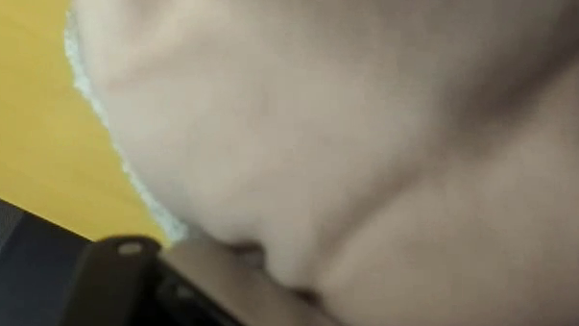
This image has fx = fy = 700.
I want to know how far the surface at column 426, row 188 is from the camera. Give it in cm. roughly 9.0 centimetres
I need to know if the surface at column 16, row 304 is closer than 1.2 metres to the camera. yes
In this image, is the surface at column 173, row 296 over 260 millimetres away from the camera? no
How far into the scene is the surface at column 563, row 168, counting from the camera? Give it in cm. roughly 8.2 centimetres
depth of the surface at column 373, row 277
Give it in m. roughly 0.094 metres
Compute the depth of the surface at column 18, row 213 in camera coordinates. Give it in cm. roughly 85.1 centimetres
